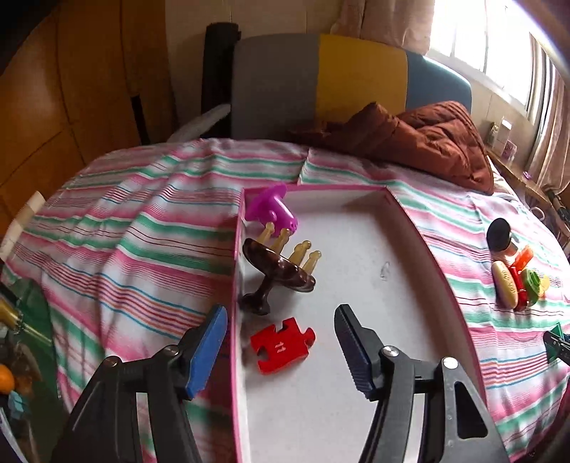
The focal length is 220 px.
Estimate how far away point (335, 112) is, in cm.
76.7
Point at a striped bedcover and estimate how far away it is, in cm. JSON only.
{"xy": [129, 251], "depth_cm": 22.6}
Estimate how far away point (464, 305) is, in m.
0.174
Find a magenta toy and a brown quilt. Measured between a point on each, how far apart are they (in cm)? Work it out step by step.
Magenta toy: at (266, 208), depth ≈ 21.9 cm
Brown quilt: at (428, 129), depth ≈ 42.3 cm
Offset across the image ≈ 49.6 cm
Depth offset = 42.3 - 21.9 = 20.4 cm
Straight-line distance = √(offset across the image² + depth offset²) = √(49.6² + 20.4²) = 53.6 cm
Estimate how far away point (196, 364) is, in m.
0.069
